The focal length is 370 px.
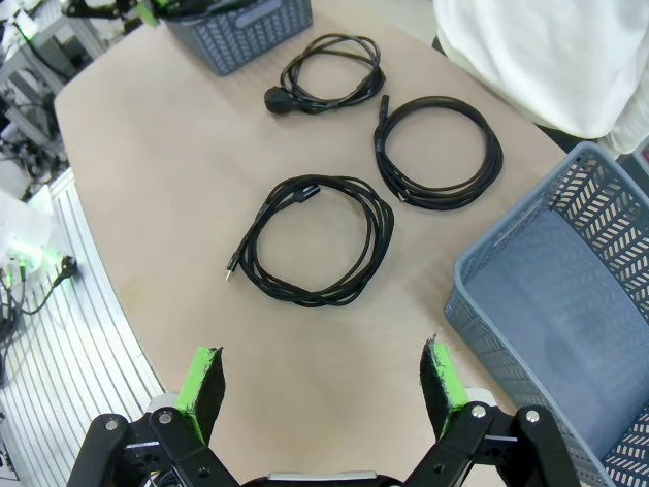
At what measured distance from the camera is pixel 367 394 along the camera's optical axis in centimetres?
36.7

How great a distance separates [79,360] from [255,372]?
0.44 metres

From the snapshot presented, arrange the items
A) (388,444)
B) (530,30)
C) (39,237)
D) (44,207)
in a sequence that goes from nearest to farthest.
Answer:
(388,444), (530,30), (39,237), (44,207)

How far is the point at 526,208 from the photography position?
0.32 meters

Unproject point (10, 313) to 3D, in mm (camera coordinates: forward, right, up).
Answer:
(600, -689, -149)

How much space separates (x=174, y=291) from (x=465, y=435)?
0.42m

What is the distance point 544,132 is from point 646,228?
0.784ft

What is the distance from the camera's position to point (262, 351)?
400 millimetres

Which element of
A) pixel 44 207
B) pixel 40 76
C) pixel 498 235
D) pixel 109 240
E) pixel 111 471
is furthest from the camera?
pixel 40 76

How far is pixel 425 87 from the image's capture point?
0.50m

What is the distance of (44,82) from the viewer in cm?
148.5

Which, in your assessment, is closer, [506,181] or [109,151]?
[506,181]

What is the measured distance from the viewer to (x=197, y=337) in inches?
16.37

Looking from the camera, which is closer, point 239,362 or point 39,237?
point 239,362

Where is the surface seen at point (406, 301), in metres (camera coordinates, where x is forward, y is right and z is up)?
(0.398, 0.089, -0.063)

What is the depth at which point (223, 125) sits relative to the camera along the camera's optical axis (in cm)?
52.7

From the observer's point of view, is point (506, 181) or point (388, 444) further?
point (506, 181)

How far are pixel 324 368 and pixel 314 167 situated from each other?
0.817 ft

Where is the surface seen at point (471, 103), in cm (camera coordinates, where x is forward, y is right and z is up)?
(48.0, 20.8, 20.0)

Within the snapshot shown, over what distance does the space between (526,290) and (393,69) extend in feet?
1.21

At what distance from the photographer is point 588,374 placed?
0.33 meters

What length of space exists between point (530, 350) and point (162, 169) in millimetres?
542

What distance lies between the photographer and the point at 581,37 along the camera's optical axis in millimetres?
324
